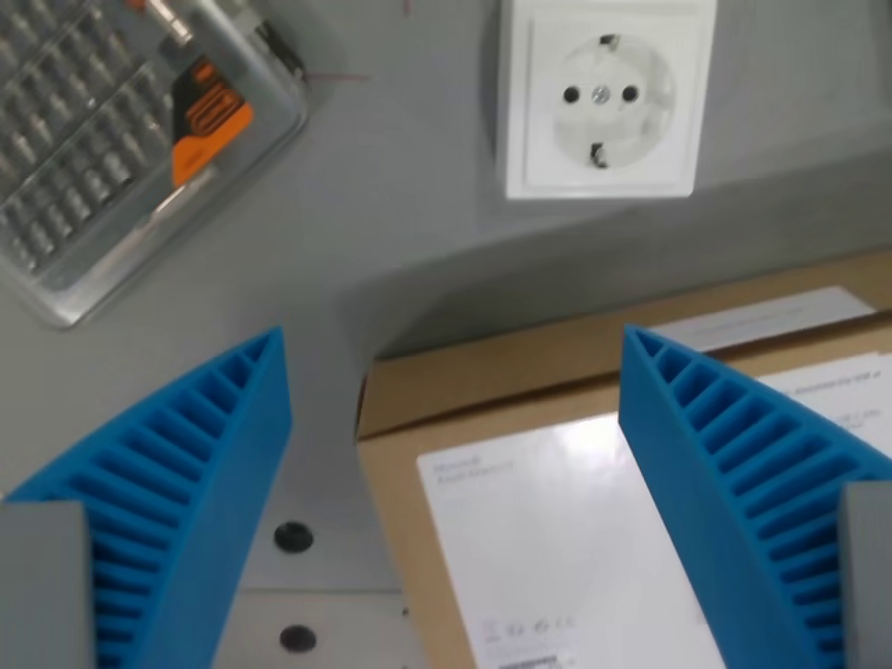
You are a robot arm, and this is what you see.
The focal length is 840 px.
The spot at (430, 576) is 6 cm above the tabletop.
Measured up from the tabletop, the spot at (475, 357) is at 2 cm.
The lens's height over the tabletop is 32 cm.
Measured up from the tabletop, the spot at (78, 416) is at 0 cm.
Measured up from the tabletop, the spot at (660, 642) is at 6 cm.
